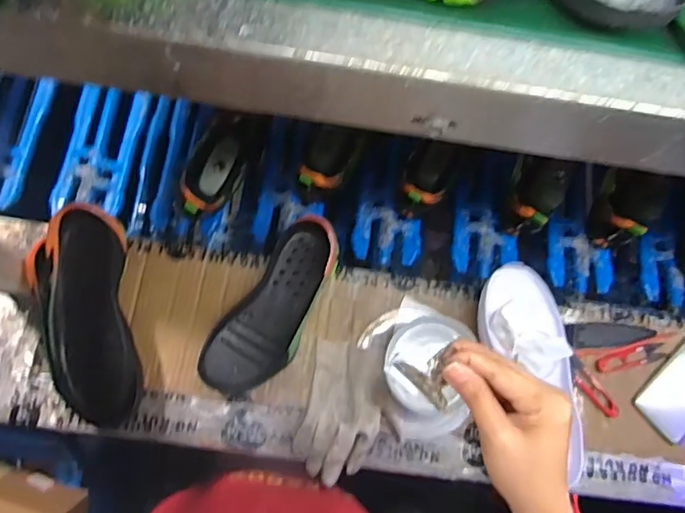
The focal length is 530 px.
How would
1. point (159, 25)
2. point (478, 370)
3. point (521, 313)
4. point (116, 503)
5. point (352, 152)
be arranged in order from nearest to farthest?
1. point (159, 25)
2. point (478, 370)
3. point (521, 313)
4. point (352, 152)
5. point (116, 503)

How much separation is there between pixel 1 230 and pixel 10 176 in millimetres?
126

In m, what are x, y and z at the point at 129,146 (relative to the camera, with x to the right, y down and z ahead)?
(-0.314, -0.163, 0.779)

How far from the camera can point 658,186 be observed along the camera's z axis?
0.666 meters

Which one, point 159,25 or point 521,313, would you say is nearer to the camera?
point 159,25

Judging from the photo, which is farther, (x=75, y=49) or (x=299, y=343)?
(x=299, y=343)

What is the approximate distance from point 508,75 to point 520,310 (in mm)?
341

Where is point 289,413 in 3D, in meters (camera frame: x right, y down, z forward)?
(-0.064, 0.188, 0.630)

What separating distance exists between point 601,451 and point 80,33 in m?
0.697

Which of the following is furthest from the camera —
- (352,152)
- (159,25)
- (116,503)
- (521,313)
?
(116,503)

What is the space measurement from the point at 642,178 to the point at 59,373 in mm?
752

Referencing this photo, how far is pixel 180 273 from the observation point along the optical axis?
0.665 meters

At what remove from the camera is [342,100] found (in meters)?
0.365

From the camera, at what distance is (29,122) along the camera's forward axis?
0.770 meters

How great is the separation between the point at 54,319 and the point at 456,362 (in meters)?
0.461

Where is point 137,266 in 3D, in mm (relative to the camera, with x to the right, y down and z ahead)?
(-256, 12, 660)

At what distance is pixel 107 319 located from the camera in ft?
1.881

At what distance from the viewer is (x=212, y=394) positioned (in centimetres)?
63.5

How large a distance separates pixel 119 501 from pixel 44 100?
823 millimetres

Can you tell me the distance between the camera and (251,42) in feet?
1.087

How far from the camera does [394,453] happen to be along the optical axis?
627mm

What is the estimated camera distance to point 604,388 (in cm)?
65.8
